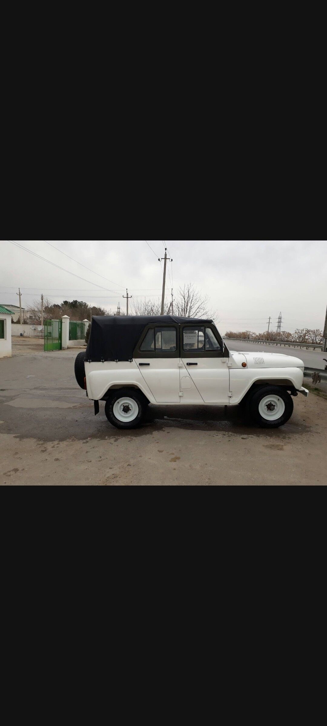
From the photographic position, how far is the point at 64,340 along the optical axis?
21.5 meters

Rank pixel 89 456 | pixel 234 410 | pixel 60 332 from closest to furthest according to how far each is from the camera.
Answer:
pixel 89 456 < pixel 234 410 < pixel 60 332

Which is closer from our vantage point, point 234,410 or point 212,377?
point 212,377

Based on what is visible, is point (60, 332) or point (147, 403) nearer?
point (147, 403)

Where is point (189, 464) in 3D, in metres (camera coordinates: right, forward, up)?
(0.35, 4.06, -1.38)

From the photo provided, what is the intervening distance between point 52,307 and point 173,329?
72.1 metres

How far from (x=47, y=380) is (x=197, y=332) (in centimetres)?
680

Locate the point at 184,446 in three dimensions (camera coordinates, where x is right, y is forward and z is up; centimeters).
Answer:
(33, 476, -132)

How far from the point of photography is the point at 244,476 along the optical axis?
373cm

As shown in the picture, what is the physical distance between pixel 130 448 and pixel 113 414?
1014 mm

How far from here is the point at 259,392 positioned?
5355 mm

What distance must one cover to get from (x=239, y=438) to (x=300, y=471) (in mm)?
1287

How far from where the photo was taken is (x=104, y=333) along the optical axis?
5363 mm

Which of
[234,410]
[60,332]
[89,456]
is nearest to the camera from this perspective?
[89,456]

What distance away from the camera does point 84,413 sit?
6789mm

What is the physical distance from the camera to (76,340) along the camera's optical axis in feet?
79.1

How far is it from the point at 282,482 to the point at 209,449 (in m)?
1.25

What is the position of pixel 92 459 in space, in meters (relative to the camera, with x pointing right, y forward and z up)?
(-1.03, 4.34, -1.39)

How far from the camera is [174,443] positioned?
4.88 m

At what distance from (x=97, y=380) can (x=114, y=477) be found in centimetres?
198

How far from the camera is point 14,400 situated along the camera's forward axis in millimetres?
7742

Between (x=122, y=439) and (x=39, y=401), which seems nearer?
(x=122, y=439)

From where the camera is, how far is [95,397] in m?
5.32
